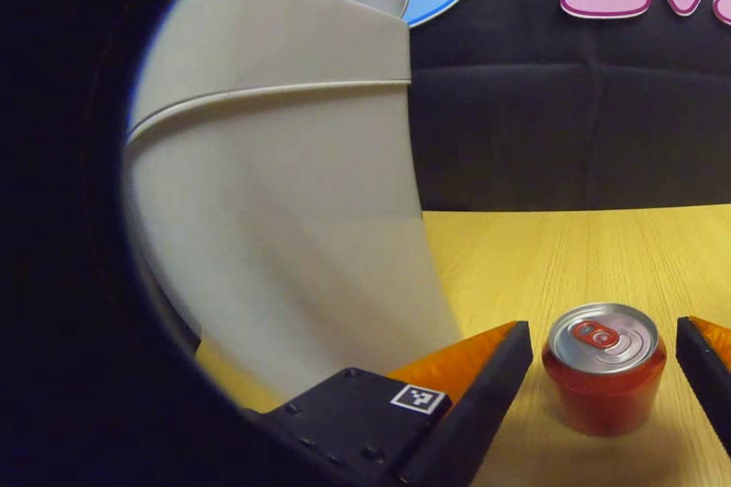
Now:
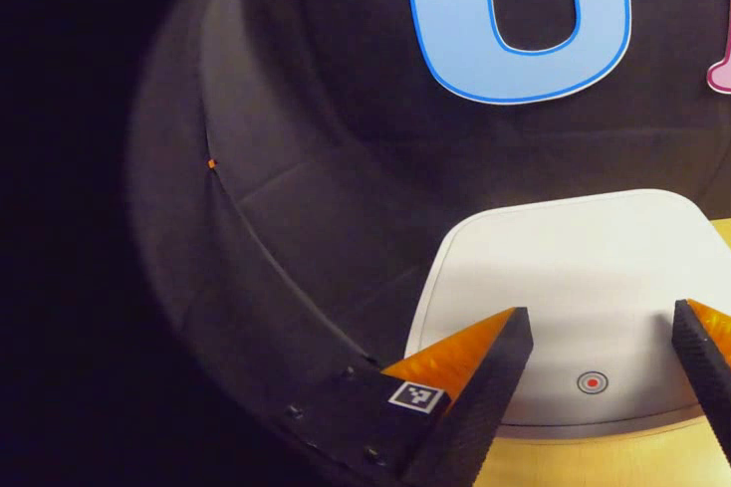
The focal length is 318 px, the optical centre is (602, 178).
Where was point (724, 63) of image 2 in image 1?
out of view
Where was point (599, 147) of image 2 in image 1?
[445, 87]
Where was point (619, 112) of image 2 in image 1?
[466, 44]
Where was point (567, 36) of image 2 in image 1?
out of view
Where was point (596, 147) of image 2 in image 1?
[442, 87]
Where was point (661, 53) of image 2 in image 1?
out of view
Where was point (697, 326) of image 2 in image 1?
on the gripper
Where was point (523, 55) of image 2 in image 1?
out of view
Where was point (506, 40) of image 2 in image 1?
out of view
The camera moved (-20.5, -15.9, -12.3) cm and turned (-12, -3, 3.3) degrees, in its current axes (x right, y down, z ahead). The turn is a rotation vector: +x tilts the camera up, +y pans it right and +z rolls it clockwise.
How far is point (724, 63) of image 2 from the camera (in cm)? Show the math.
Same point in image 1: out of view, so can't triangulate
Estimated depth: about 40.9 cm
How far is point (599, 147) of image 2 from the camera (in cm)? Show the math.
Same point in image 1: (445, 87)
Lens distortion: too large to triangulate
Estimated depth: about 49.2 cm
